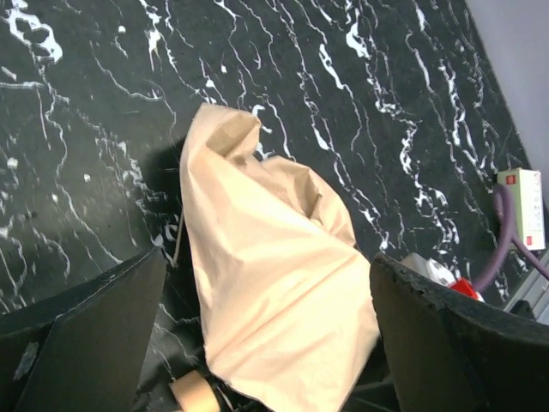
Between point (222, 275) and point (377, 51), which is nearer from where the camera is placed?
point (222, 275)

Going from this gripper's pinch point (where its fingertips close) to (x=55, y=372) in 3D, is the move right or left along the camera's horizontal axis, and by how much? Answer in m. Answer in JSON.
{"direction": "left", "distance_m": 0.039}

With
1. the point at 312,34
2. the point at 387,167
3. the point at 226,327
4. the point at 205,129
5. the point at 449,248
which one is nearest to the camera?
the point at 205,129

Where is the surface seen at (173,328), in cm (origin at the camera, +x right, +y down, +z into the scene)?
(-8.4, 10.2, 30.5)

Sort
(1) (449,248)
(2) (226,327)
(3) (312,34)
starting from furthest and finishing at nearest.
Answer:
(1) (449,248) > (3) (312,34) > (2) (226,327)

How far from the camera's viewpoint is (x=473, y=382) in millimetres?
71

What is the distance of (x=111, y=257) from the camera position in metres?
0.286

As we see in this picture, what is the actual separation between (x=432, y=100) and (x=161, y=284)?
1.484ft

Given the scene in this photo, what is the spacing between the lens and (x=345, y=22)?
41.8 cm

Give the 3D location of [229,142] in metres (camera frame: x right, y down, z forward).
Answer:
(-0.031, -0.043, 0.254)

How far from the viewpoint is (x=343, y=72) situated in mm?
413

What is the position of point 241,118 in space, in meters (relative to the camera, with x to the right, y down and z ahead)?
(-0.022, -0.058, 0.248)

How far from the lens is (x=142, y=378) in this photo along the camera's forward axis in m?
0.291

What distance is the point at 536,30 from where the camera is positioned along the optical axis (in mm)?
510

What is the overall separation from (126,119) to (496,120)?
20.31 inches

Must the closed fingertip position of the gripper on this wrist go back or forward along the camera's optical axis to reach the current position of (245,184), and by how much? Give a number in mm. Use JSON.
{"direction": "forward", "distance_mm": 103}

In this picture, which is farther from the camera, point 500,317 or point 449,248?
point 449,248

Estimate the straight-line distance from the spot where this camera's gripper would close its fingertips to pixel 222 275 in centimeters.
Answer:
9.8

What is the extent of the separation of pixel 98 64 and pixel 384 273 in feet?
0.909

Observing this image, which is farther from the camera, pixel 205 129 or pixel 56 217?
pixel 56 217

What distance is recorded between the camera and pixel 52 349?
7.1cm

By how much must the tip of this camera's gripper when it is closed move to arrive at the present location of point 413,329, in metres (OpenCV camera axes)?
(0.042, 0.014, -0.049)

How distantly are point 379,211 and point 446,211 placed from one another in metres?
0.117

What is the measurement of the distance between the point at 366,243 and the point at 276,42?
23.2 centimetres

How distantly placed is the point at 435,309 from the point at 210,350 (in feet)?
0.663

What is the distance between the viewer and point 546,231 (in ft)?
1.986

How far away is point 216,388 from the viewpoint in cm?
28.1
